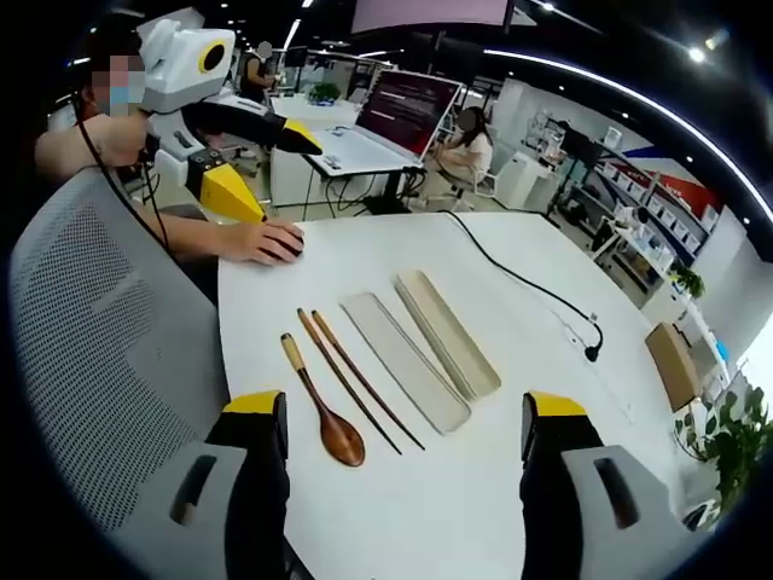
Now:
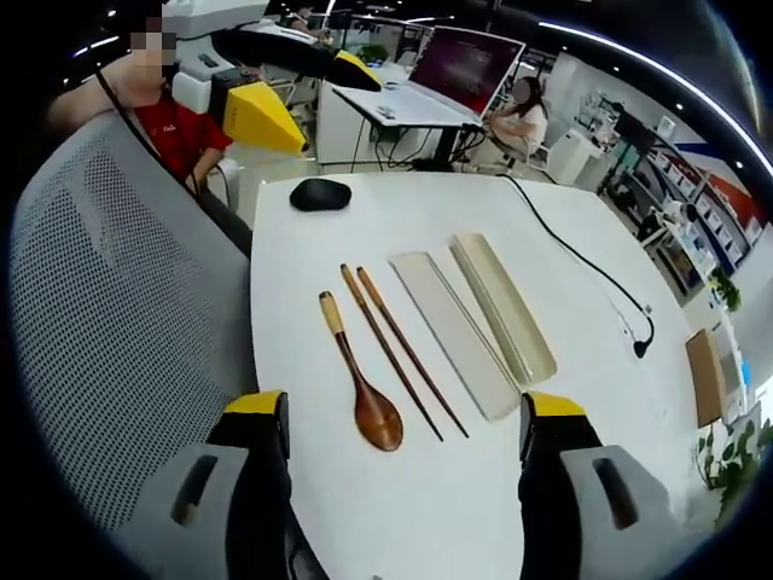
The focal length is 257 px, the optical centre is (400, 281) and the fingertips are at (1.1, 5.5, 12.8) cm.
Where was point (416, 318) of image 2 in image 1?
[366, 352]
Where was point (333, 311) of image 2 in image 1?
[294, 350]
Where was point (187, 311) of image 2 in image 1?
[163, 350]
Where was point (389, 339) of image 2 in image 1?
[344, 371]
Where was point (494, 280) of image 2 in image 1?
[435, 312]
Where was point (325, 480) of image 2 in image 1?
[304, 494]
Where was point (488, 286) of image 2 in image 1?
[430, 318]
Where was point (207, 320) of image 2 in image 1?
[180, 359]
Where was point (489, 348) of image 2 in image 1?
[435, 372]
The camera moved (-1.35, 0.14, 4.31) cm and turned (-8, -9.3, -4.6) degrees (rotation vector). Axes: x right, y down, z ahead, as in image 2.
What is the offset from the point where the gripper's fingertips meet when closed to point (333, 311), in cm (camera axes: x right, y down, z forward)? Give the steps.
Match in image 1: (294, 350)
Lens distortion: small
Without the rotation = (294, 350) rotated by (8, 9.3, 4.6) degrees = (339, 304)
Disparity in y = 304 − 311 = -7 px, too small to triangulate
Estimated depth ≈ 26.8 cm
Right of the camera = (x − centre x) × depth ÷ focal length = (333 − 400) × 26.8 ÷ 257 = -7.0 cm
Down from the camera = (y − centre y) × depth ÷ focal length = (311 − 281) × 26.8 ÷ 257 = 3.1 cm
From the fingertips = (right, down, depth) − fingertips = (-7.0, 3.1, 26.8) − (1.1, 5.5, 12.8) = (-8.1, -2.4, 14.0) cm
Is that point where the fingertips would close? no
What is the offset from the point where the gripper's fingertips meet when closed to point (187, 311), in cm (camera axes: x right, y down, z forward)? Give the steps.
Match in image 1: (163, 350)
Lens distortion: too large to triangulate
Estimated depth ≈ 16.7 cm
Right of the camera ≈ -18.7 cm
Down from the camera ≈ 2.6 cm
From the fingertips = (right, down, depth) − fingertips = (-18.7, 2.6, 16.7) − (1.1, 5.5, 12.8) = (-19.8, -2.9, 3.9) cm
Is that point where the fingertips would close? no
